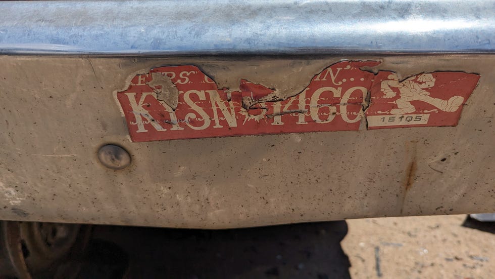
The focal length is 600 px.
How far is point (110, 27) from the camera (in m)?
0.441
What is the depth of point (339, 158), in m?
0.493
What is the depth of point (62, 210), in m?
0.519
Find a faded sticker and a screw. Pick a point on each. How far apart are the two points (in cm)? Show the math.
Faded sticker: at (298, 112), depth ≈ 46.0 cm
Screw: at (114, 157), depth ≈ 48.1 cm
Difference in the image plane ≈ 15.1 cm
Depth difference = 48.1 − 46.0 = 2.1 cm
Total distance = √(difference in the image plane² + depth difference²) = √(15.1² + 2.1²) = 15.2 cm
